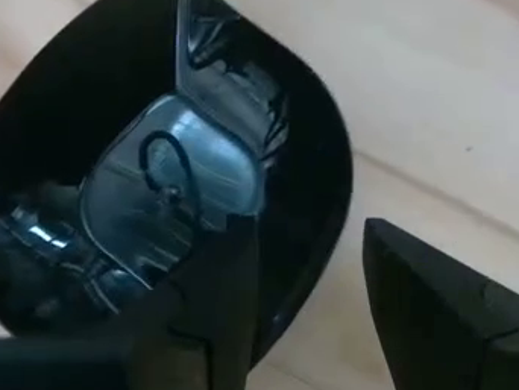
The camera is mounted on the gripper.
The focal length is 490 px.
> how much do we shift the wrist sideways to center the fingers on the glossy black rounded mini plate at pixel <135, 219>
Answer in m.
Approximately 0.04 m to the left.
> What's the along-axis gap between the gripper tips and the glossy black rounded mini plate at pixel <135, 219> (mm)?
14 mm ahead.
